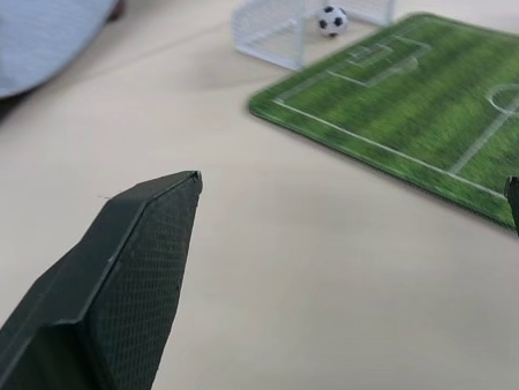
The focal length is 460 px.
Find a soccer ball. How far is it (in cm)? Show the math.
Location: (331, 19)
Edge pixels: (332, 6), (332, 37)
Size in the image = 37 - 6 = 31 px
Real size ≈ 2.4 cm
Depth = focal length * real size / size in the image = 460 * 2.4 / 31 = 35.6 cm
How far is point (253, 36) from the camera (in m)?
0.326
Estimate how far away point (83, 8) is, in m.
0.313
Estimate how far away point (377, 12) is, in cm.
36.2
